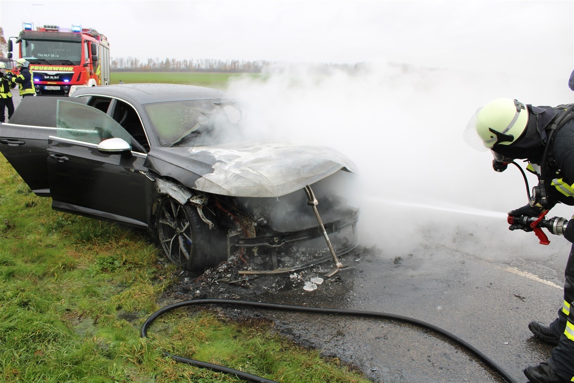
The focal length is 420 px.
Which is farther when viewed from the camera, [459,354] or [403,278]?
[403,278]

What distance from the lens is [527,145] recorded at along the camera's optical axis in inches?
110

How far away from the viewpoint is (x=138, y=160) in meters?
4.27

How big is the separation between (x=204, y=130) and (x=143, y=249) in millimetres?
1447

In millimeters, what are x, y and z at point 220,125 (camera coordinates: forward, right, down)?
(4871, -770, -770)

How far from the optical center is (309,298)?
3615 mm

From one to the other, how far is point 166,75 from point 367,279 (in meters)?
21.9

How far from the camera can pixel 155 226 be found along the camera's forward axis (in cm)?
425

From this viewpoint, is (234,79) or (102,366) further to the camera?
(234,79)

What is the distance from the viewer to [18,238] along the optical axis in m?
4.73

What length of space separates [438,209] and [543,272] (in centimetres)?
146

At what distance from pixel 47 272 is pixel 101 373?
1.85 meters

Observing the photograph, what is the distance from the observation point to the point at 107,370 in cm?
259

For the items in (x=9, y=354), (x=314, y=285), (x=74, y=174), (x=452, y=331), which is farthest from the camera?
(x=74, y=174)

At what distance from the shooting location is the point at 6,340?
2738 mm

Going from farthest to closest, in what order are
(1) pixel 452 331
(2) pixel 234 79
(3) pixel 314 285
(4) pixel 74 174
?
(2) pixel 234 79, (4) pixel 74 174, (3) pixel 314 285, (1) pixel 452 331

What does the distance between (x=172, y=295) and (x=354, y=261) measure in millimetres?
1817

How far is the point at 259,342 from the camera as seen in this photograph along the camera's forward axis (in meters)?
2.99

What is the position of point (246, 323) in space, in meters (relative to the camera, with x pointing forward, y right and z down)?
(3.25, -0.31, 1.03)

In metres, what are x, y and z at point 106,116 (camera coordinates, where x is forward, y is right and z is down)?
(4.46, -1.92, -0.80)

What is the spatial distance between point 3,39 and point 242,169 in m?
59.2

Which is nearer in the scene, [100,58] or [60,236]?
[60,236]

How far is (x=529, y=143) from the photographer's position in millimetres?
2779
